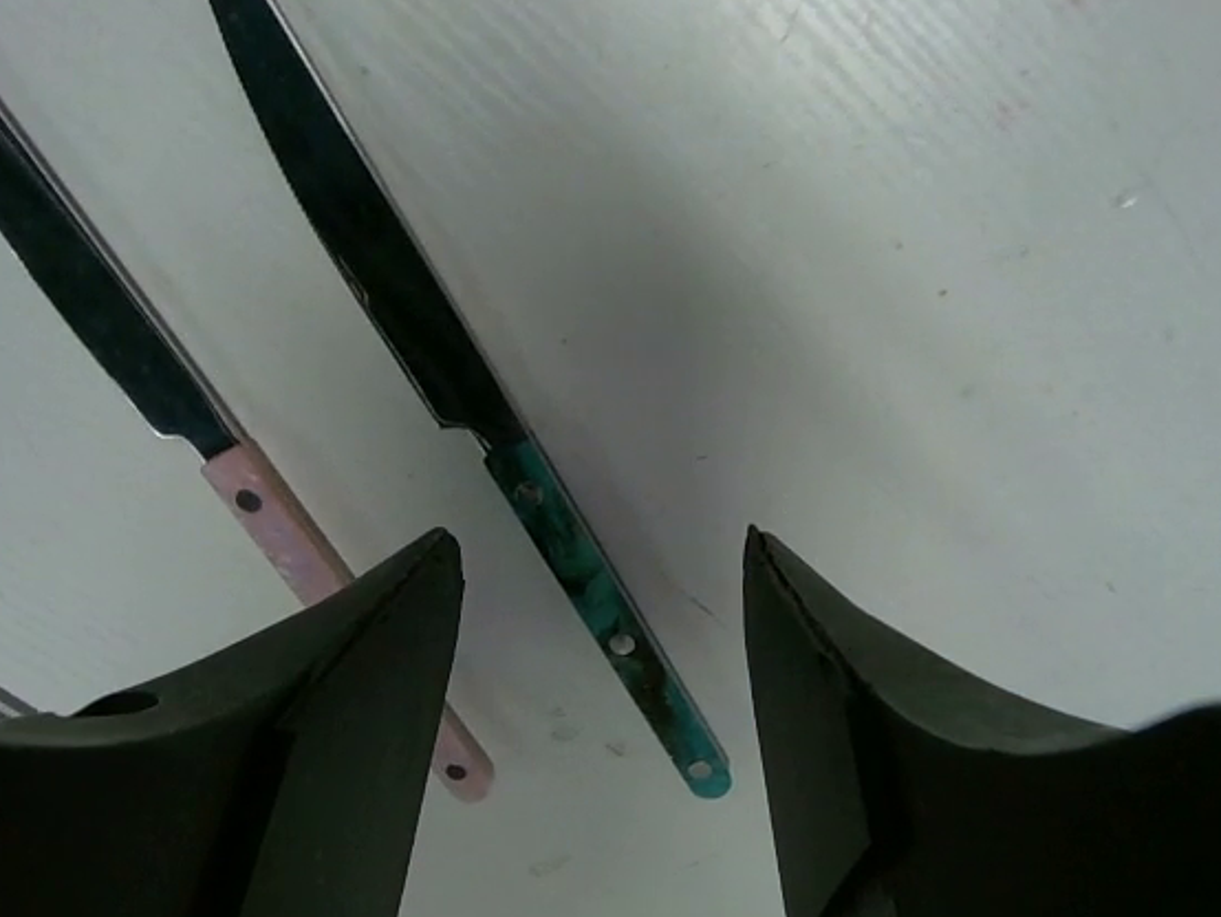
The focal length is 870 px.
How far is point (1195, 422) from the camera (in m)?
0.19
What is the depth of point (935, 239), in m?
0.18
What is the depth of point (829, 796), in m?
0.09
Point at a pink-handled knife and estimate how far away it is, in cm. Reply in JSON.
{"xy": [263, 510], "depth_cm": 20.5}
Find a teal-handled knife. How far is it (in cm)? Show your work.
Pixel: (444, 378)
Opposite edges: (411, 379), (473, 341)
Size in pixels = √((473 - 411)² + (379 - 341)²) = 73 px
Actual size ≈ 1.7 cm
Depth = focal length × actual size / size in pixels = 870 × 1.7 / 73 = 20.3 cm
